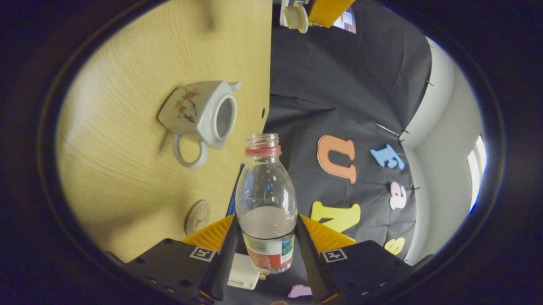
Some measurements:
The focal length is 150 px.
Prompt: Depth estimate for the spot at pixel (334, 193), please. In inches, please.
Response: 27.9 in

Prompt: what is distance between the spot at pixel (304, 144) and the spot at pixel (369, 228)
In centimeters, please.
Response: 73.2 cm

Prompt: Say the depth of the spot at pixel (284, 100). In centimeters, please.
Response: 104.3 cm

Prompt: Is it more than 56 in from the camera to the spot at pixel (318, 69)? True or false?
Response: false

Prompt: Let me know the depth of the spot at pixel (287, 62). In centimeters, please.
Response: 76.8 cm

